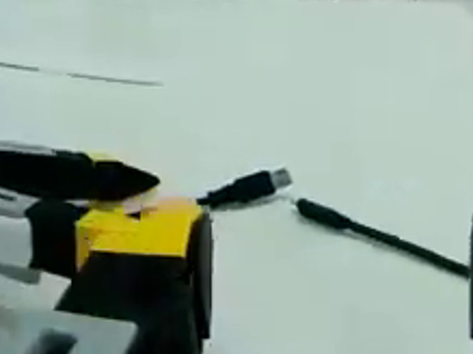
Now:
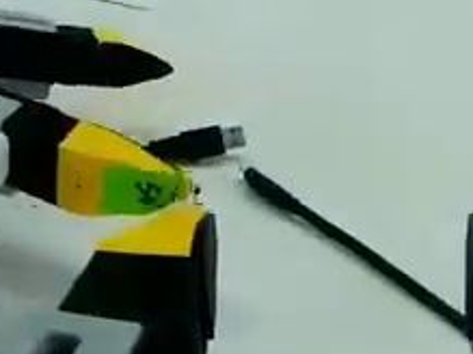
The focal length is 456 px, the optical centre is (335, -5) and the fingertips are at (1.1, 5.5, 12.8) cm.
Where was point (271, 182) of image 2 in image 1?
[320, 206]
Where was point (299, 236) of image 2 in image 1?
[348, 248]
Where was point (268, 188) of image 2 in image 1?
[319, 212]
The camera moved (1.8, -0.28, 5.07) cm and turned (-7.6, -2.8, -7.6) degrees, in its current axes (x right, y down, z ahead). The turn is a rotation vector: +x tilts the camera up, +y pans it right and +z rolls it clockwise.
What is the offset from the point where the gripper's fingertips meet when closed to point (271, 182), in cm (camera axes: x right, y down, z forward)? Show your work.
In image 1: (320, 206)
Lens distortion: too large to triangulate
Depth ≈ 20.6 cm
Right of the camera ≈ -3.1 cm
Down from the camera ≈ 9.0 cm
Offset = (right, down, depth) − fingertips = (-3.1, 9.0, 20.6) − (1.1, 5.5, 12.8) = (-4.2, 3.5, 7.8) cm
Is that point where the fingertips would close? no
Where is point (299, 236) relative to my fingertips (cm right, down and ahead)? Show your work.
In image 1: (348, 248)
Lens distortion: too large to triangulate
Depth ≈ 18.8 cm
Right of the camera ≈ -1.7 cm
Down from the camera ≈ 11.1 cm
Offset = (right, down, depth) − fingertips = (-1.7, 11.1, 18.8) − (1.1, 5.5, 12.8) = (-2.8, 5.6, 6.0) cm
Is that point where the fingertips would close? no
